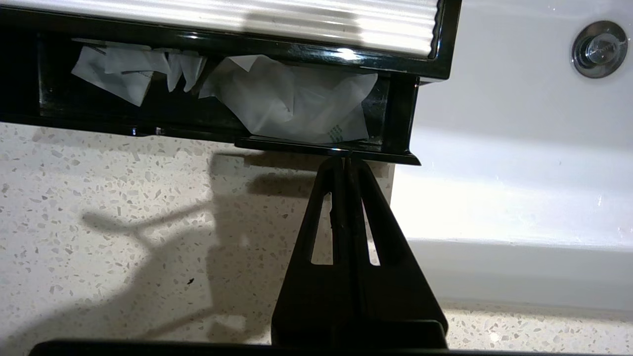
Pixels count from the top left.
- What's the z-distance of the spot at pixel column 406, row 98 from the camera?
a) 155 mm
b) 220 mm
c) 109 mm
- a
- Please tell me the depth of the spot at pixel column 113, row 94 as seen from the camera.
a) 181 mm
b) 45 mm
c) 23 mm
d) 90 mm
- a
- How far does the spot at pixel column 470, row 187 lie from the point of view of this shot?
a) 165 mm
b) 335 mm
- b
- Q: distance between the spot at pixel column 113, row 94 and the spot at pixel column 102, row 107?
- 10 mm.
